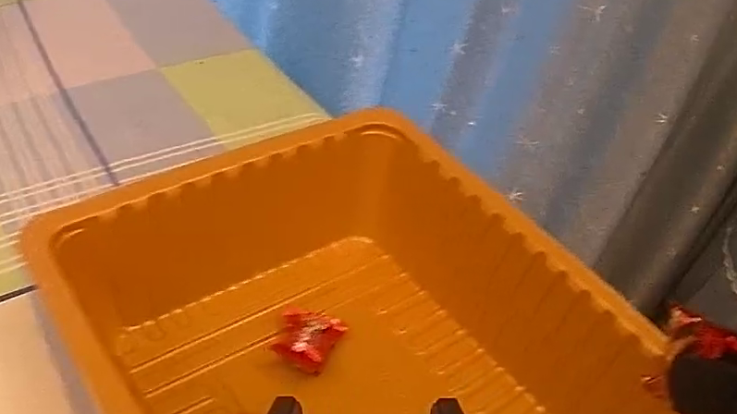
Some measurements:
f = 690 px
**Does the small red candy have a width larger than 5cm?
a. No
b. Yes**
a

**For reaching the small red candy, does the orange tray @ (x=241, y=175) go up or down in the picture?
a. up
b. down**
b

**Considering only horizontal position, should the orange tray @ (x=241, y=175) be moved right or left to be centred in the frame?
a. right
b. left**
a

